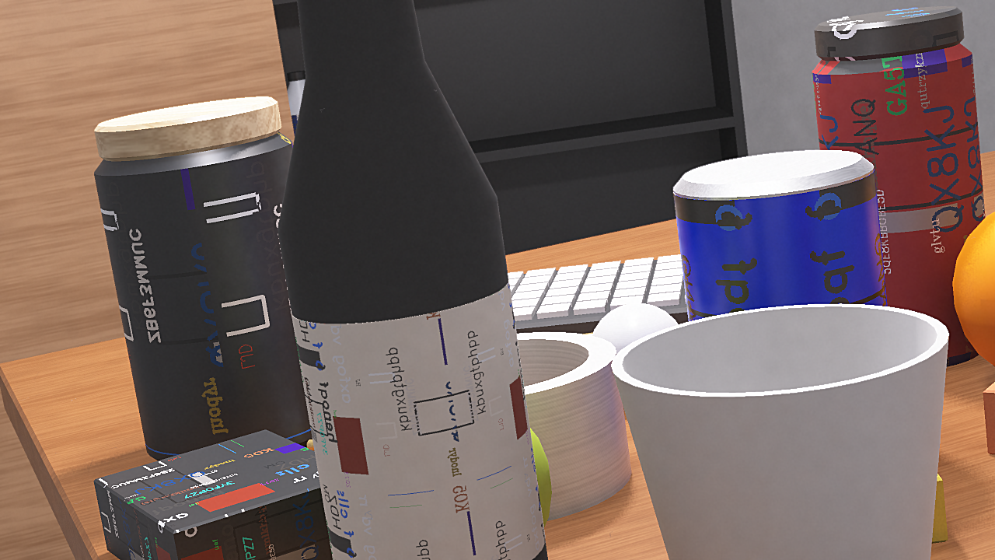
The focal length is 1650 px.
Compare the depth of the jar at (203, 271) and the box at (218, 504). Which is farther? Answer in a sentence.
It's the jar.
checking depth order, the surface at (578, 306) or the surface at (763, 291) nearer the camera? Answer in a sentence.
The surface at (763, 291) sits closer.
The surface at (279, 316) or the surface at (392, 180): which one is nearer the camera? Answer in a sentence.
The nearer one is the surface at (392, 180).
depth of the surface at (90, 72)
In inches, please. Tell me briefly.
68.0 inches or so.
Where along the depth axis is the surface at (240, 239), counting from the camera? In inches, please. Answer in a sentence.
The depth is 27.1 inches.
